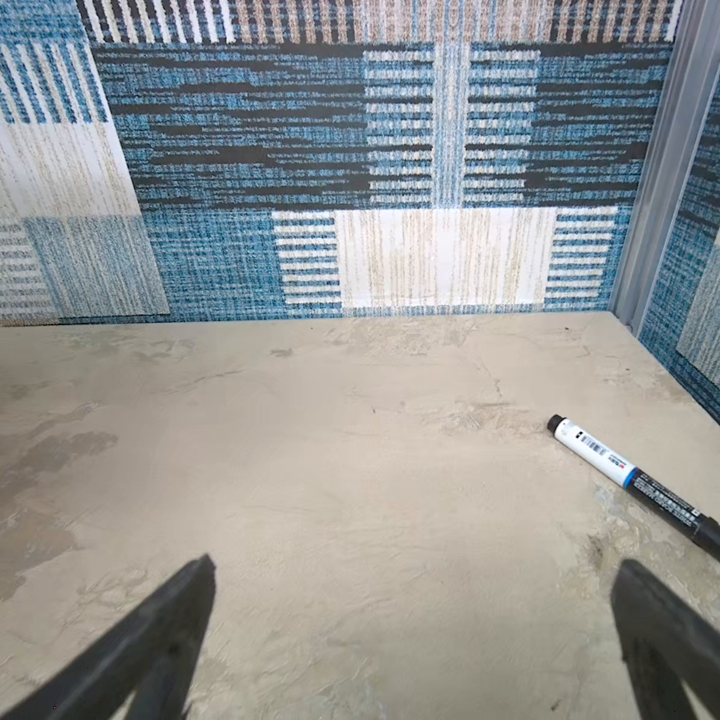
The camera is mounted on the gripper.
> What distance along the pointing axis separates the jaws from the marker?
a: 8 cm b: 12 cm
b
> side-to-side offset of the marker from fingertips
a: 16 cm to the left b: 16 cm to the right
b
